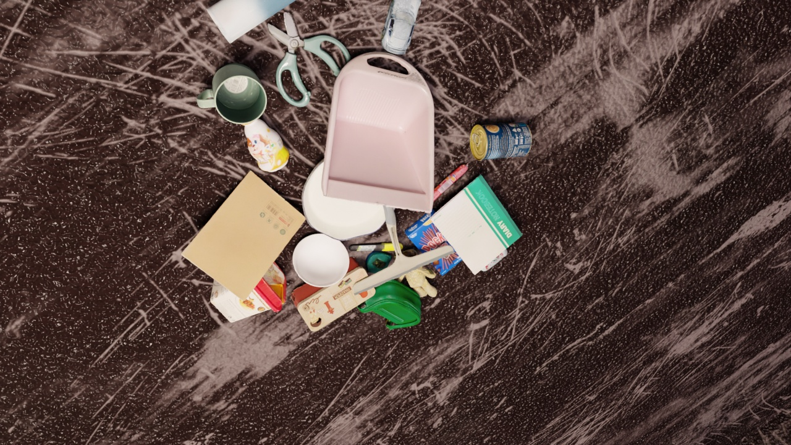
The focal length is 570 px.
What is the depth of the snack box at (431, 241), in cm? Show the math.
Edges: (416, 221), (454, 267)
True span ≈ 13.9 cm
Apparent span = √((454 - 416)² + (267 - 221)²) = 60 px
Distance = focal length · true span / apparent span = 570 · 13.9 / 60 = 132.1 cm
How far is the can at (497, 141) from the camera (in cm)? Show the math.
Edges: (469, 142), (532, 139)
True span ≈ 13.4 cm
Apparent span = √((532 - 469)² + (142 - 139)²) = 63 px
Distance = focal length · true span / apparent span = 570 · 13.4 / 63 = 121.2 cm
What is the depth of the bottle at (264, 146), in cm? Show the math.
Edges: (252, 121), (280, 169)
True span ≈ 10.3 cm
Apparent span = √((280 - 252)² + (169 - 121)²) = 56 px
Distance = focal length · true span / apparent span = 570 · 10.3 / 56 = 104.8 cm
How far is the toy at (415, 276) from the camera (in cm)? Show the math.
Edges: (403, 251), (437, 294)
True span ≈ 12.9 cm
Apparent span = √((437 - 403)² + (294 - 251)²) = 55 px
Distance = focal length · true span / apparent span = 570 · 12.9 / 55 = 133.7 cm
